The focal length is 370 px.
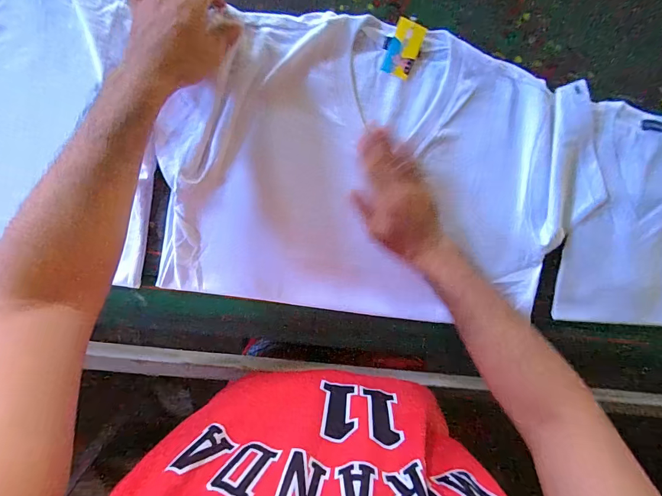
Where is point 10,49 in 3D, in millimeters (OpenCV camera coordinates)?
(-376, -234, 440)

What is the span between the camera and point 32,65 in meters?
0.444

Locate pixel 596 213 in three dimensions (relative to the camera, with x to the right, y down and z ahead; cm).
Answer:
(37.9, -5.0, 51.3)

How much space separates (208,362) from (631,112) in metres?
0.672

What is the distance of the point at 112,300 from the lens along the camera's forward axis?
1.564ft

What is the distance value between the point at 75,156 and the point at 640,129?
2.249 ft

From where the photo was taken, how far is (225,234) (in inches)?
19.36

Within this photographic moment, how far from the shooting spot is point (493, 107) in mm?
493

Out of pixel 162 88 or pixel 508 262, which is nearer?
pixel 162 88

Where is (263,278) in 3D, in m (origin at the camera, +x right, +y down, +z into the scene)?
(-0.091, 0.041, 0.502)

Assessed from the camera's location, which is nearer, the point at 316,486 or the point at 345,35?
the point at 316,486

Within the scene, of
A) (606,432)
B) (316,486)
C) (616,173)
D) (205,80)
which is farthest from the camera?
(616,173)

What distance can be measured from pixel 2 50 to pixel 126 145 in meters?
0.246

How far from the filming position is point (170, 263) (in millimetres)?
484

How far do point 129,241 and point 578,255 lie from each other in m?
0.621

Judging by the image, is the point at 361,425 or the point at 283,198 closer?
the point at 361,425

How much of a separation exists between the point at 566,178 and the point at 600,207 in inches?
2.67

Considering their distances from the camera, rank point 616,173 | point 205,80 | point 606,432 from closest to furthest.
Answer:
point 606,432, point 205,80, point 616,173

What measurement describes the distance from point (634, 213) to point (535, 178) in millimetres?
163

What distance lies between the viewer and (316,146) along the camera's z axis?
19.07 inches

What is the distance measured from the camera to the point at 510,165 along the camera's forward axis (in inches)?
19.98

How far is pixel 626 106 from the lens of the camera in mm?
495

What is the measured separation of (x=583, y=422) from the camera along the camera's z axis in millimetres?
345
